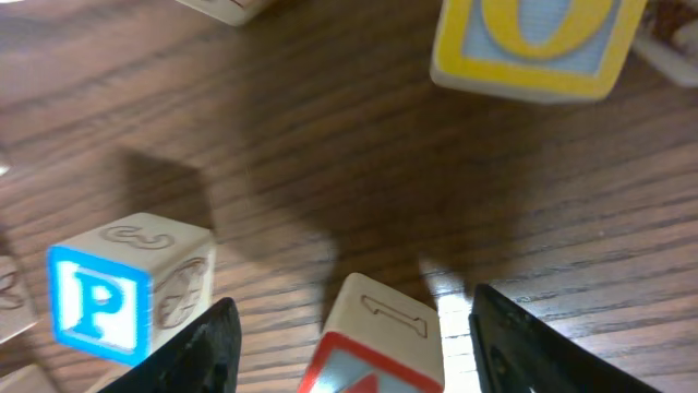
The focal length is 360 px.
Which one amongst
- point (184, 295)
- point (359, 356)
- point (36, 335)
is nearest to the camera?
point (359, 356)

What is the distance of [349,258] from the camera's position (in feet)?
0.35

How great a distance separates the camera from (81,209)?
0.12 metres

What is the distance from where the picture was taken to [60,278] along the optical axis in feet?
0.30

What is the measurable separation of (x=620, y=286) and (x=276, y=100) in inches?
4.18

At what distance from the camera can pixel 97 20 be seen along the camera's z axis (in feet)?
0.35

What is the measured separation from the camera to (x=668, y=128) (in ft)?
0.27

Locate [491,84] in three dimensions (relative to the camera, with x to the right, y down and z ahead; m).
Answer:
(0.026, -0.020, 0.063)

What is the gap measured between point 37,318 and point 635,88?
0.21 metres

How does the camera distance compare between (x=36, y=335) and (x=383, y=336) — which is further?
(x=36, y=335)

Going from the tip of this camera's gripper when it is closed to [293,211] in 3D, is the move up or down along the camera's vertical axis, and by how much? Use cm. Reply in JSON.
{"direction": "up", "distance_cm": 3.0}

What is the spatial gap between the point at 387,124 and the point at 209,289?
7.9cm

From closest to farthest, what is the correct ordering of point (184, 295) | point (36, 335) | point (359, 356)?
point (359, 356) < point (184, 295) < point (36, 335)

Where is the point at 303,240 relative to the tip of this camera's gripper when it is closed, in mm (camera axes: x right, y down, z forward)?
(-13, -21, 14)

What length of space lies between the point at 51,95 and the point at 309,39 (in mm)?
91

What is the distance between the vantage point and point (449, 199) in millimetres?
97

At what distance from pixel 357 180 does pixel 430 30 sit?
0.143 feet

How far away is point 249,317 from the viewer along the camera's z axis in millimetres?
120

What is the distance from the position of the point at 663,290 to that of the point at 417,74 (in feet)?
0.28

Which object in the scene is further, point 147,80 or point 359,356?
point 147,80

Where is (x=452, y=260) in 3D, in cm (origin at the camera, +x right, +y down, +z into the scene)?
(3.0, 1.9, 10.1)

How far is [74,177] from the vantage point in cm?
12.2

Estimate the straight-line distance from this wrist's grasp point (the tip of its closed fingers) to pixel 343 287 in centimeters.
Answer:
1.4

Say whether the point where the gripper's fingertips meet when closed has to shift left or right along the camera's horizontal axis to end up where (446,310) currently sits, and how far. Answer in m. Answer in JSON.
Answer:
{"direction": "right", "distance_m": 0.030}

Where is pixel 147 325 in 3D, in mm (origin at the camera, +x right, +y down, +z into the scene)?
(-51, 34, 90)

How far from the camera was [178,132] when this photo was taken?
4.33 inches

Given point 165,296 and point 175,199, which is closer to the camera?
point 165,296
